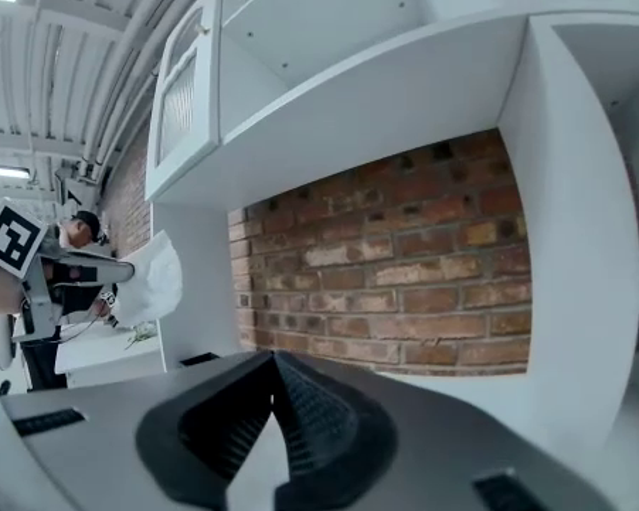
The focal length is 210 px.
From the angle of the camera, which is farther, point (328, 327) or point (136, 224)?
point (136, 224)

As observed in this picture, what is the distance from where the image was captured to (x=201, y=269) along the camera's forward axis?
511 millimetres

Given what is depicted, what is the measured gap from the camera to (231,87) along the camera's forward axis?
300 millimetres

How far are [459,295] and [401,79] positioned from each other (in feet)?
1.244

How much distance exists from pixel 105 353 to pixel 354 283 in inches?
43.92

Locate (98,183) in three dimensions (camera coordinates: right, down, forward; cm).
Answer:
(-326.7, -110.1, 204.5)

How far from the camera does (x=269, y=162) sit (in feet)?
1.144

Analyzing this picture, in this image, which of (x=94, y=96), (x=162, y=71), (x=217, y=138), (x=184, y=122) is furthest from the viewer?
(x=94, y=96)

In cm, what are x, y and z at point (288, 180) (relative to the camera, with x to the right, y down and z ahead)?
(-6.4, -16.4, 44.5)

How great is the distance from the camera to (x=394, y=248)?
1.504 feet

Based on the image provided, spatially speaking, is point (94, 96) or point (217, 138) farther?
point (94, 96)

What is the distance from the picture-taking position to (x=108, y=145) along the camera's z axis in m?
1.551

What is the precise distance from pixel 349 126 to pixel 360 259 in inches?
11.40

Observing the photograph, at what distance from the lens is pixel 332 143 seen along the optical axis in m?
0.322

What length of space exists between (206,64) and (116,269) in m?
0.384

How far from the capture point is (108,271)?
0.601ft

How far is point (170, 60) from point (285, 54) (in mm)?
362

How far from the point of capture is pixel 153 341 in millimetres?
845

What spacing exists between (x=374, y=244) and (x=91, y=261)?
499 mm

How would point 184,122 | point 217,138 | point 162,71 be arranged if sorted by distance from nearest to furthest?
point 217,138
point 184,122
point 162,71

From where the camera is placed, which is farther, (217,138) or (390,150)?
(390,150)

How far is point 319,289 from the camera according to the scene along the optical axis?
1.789 feet

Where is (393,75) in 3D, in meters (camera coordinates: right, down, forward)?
(0.089, -0.191, 0.191)
